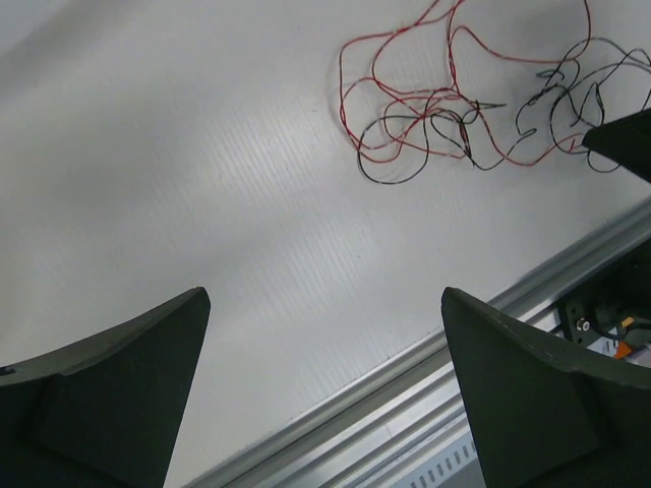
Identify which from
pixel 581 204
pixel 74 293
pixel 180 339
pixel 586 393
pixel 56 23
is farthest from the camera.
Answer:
pixel 581 204

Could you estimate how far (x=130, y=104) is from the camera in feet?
0.857

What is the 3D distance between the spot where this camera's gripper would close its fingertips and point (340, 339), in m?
0.205

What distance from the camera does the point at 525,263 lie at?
1.274 ft

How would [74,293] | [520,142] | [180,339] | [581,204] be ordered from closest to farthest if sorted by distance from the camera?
[180,339] < [74,293] < [520,142] < [581,204]

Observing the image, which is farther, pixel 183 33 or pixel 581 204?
pixel 581 204

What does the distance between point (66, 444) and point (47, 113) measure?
0.249 metres

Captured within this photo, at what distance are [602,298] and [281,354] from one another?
34.9 cm

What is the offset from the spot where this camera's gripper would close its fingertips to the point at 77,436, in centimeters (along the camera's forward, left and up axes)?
(-7.5, 4.3, -1.7)

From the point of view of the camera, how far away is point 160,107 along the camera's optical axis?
267mm

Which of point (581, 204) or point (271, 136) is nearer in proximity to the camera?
point (271, 136)

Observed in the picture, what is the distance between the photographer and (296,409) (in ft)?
1.141

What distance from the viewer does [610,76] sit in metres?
0.357

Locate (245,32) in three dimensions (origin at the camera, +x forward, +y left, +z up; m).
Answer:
(0.272, 0.051, 0.152)

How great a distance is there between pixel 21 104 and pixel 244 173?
14.0 centimetres

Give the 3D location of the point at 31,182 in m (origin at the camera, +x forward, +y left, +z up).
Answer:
(0.254, 0.184, 0.045)

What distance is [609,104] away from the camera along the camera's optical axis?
14.39 inches

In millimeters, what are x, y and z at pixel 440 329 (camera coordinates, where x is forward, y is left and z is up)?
(377, -115, -73)

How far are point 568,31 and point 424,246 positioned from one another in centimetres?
22.2

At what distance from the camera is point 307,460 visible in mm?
363

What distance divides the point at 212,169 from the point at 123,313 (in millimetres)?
122

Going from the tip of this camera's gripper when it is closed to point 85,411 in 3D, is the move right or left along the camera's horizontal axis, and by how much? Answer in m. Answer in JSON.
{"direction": "left", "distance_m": 0.043}

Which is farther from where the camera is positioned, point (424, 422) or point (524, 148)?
point (424, 422)

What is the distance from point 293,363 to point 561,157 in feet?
1.016

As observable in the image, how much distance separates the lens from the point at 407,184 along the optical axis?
0.331 meters

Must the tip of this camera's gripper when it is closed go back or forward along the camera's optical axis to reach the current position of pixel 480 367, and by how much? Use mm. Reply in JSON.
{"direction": "back", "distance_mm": 38}

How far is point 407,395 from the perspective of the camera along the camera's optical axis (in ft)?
1.253
